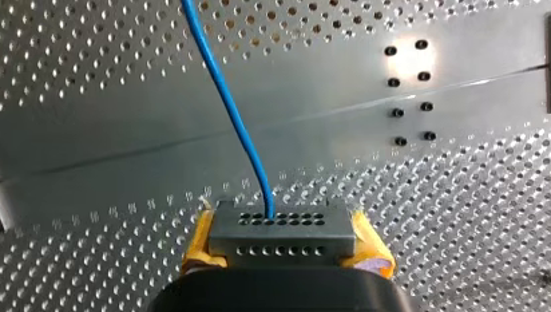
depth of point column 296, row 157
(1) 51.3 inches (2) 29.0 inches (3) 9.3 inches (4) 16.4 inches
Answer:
(4) 16.4 inches
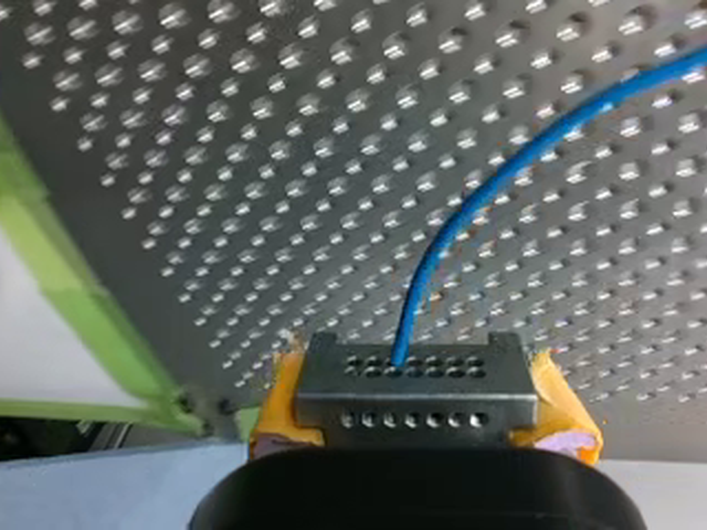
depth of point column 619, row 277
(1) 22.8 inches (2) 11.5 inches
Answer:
(2) 11.5 inches
